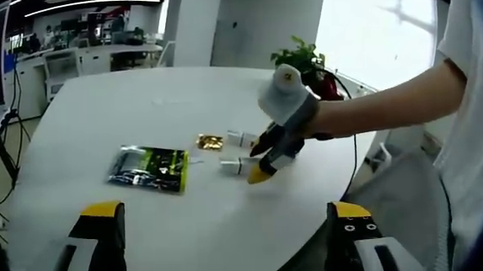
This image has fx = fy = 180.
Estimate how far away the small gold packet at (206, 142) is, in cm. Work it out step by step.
Actual size ≈ 6.5 cm
Edges: (196, 141), (222, 144)
Apparent size = √((222 - 196)² + (144 - 141)²) = 26 px
Depth = focal length × actual size / apparent size = 180 × 6.5 / 26 = 45.0 cm
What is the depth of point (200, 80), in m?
0.934
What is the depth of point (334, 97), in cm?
98.0
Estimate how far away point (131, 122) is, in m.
0.458
